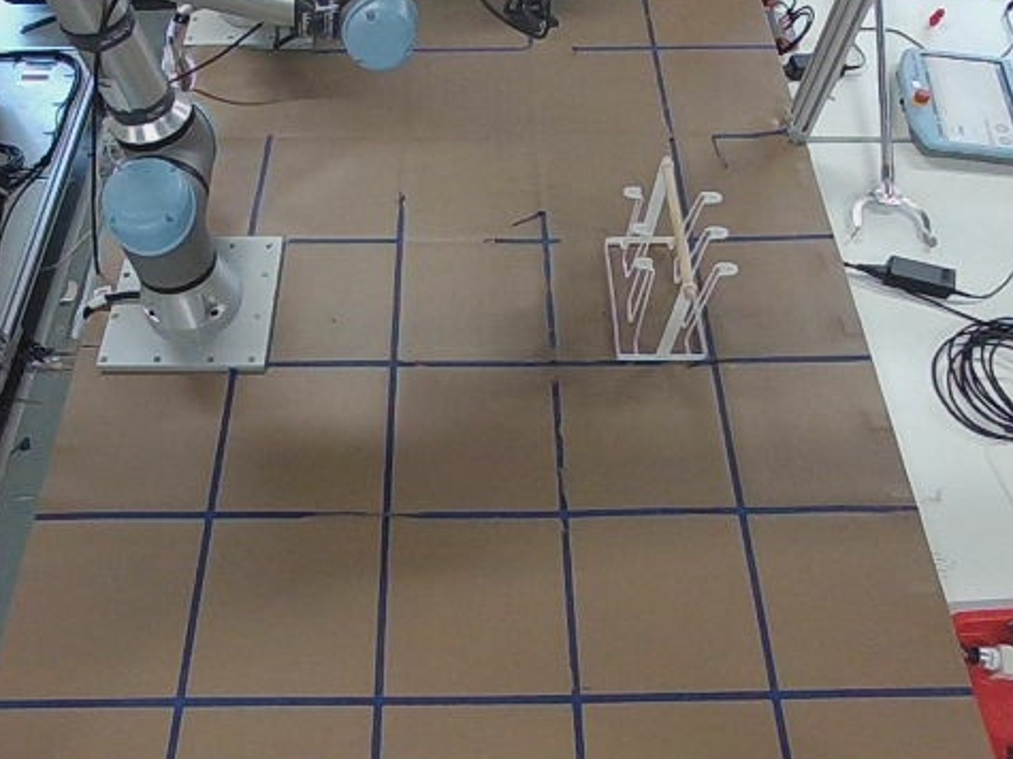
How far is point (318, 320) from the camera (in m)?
1.22
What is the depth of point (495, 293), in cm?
124.4
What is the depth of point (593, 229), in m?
1.31
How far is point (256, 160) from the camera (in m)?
1.39
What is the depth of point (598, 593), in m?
1.01
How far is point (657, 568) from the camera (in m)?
1.02
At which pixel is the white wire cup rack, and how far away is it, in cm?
(657, 288), 124.7 cm
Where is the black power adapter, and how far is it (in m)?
(909, 269), 1.323 m
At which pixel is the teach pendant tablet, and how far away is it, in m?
(960, 107), 1.519 m
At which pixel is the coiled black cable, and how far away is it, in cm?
(1003, 380), 122.6 cm
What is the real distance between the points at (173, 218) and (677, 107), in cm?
92.9
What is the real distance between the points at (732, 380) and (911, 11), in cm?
113.1
